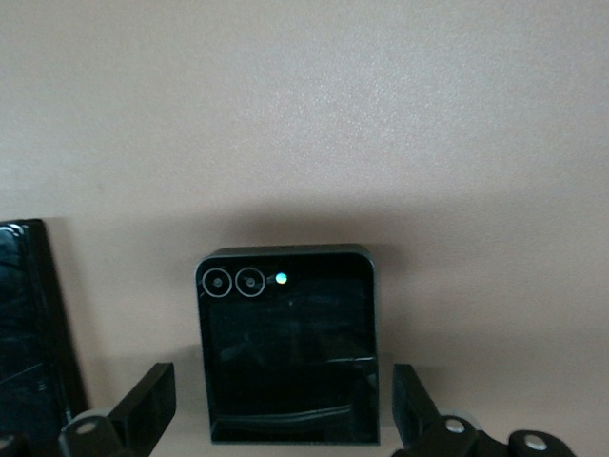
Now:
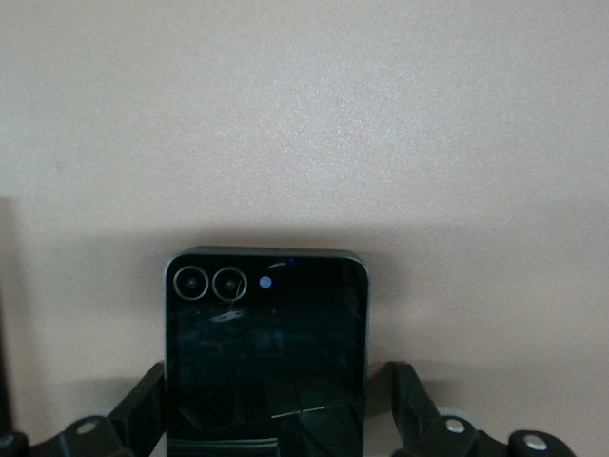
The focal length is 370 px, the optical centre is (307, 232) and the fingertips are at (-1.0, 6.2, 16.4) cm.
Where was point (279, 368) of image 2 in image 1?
[298, 350]
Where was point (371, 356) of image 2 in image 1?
[381, 336]
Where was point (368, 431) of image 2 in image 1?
[383, 405]
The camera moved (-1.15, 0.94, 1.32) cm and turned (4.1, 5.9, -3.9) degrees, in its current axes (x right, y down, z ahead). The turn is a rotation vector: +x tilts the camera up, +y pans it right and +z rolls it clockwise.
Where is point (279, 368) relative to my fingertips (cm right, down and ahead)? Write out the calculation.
In image 1: (298, 350)
Lens distortion: small
With the camera's turn undone = (298, 350) rotated by (-4.1, -5.9, 3.9) degrees = (250, 379)
Disparity in x = 250 − 279 = -29 px
Pixels from centre = 250 − 307 = -57 px
Depth = (focal length × move right − pixels from centre × move ahead) / disparity = (370 × (-1.15) − (-57) × 1.32) / (-29) = (-425.5 − (-75.24)) / (-29) = -350.26 / (-29) = 12.1 cm
Right of the camera = (x − centre x) × depth / focal length = (279 − 307) × 12.1 / 370 = -0.9 cm
Down from the camera = (y − centre y) × depth / focal length = (368 − 232) × 12.1 / 370 = 4.4 cm
Offset = (right, down, depth) − fingertips = (-0.9, 4.4, 12.1) − (-1.0, 6.2, 16.4) = (0.1, -1.8, -4.3) cm
If I closed now, would that point be between the fingertips? no
